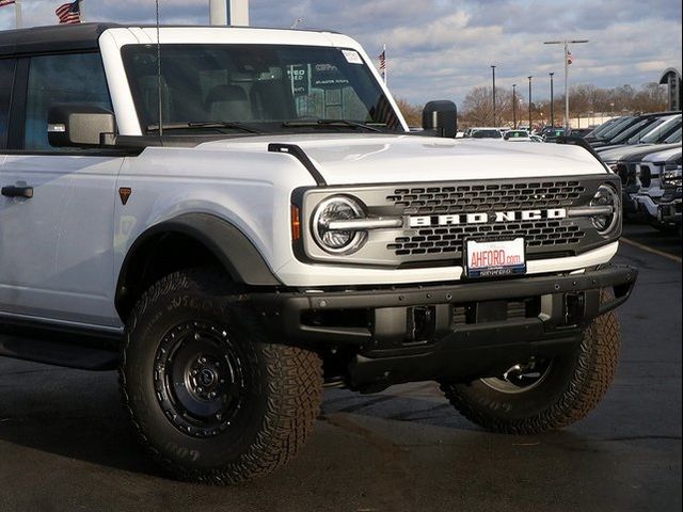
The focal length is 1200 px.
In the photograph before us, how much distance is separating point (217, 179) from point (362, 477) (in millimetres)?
1469

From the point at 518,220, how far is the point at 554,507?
1214 millimetres

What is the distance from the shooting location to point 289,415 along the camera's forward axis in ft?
16.1

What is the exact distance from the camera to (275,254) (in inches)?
188

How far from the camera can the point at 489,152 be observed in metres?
5.44

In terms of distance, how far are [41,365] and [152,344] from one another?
3442 mm

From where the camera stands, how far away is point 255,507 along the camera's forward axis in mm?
4949

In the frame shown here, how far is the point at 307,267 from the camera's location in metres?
4.74

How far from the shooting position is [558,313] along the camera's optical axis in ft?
16.9

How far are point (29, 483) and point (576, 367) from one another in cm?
261

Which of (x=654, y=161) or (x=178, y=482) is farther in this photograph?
(x=654, y=161)

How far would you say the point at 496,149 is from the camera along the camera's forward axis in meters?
5.59

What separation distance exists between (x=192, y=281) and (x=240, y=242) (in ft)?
1.23

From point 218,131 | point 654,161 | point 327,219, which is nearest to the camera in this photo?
point 327,219

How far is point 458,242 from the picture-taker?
4.99 meters

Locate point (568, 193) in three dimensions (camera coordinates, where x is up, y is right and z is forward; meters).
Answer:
(0.28, 1.01, 5.34)

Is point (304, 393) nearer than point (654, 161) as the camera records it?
Yes

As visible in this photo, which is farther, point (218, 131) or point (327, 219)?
point (218, 131)

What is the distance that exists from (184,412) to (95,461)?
0.75 meters

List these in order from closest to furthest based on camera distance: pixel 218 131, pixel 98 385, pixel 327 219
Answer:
pixel 327 219
pixel 218 131
pixel 98 385

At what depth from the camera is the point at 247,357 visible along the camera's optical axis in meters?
4.93

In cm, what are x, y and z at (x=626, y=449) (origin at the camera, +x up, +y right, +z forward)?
(-91, 134, 563)

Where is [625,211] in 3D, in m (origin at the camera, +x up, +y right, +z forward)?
(0.66, 4.24, 17.89)
